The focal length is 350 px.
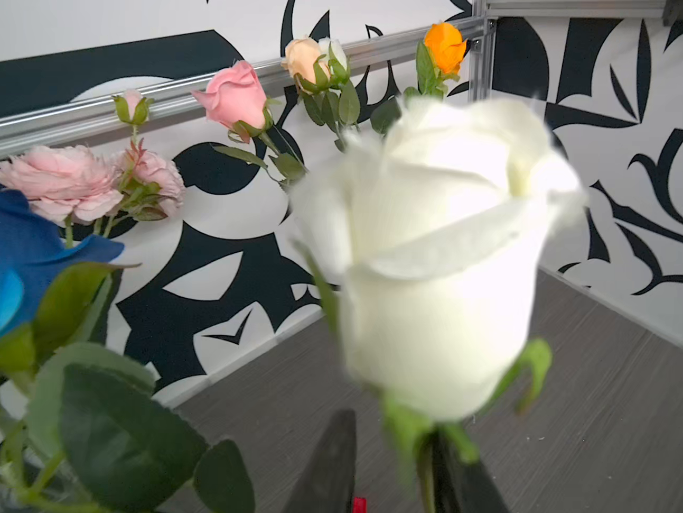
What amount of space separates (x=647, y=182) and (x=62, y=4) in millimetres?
798

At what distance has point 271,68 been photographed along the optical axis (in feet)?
1.55

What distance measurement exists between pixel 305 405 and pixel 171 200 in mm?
339

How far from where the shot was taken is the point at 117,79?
1.415ft

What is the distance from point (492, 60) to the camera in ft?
2.17

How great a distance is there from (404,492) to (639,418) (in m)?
0.33

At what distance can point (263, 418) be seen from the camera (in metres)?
0.57

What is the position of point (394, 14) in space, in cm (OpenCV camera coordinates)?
(9.1, -37.7, 55.7)

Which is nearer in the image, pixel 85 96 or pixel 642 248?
pixel 85 96

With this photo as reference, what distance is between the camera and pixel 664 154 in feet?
1.55

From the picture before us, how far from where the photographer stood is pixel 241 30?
466 millimetres

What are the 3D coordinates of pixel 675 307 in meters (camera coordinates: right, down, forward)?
(0.583, 0.084, 0.548)

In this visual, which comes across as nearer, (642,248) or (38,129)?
(38,129)

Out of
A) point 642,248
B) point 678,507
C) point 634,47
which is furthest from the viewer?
point 642,248

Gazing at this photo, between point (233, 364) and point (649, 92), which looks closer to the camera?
point (649, 92)

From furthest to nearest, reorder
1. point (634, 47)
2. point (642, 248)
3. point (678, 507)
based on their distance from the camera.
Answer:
point (642, 248) → point (634, 47) → point (678, 507)

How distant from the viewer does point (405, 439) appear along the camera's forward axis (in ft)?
0.29

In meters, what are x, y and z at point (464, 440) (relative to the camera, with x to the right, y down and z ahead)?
(0.028, 0.038, 0.079)

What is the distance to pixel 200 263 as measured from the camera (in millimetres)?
583

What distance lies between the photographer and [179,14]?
42.8cm

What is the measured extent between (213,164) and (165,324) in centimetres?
24.4

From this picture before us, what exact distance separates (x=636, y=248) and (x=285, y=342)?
0.65 meters

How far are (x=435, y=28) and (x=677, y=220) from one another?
475mm
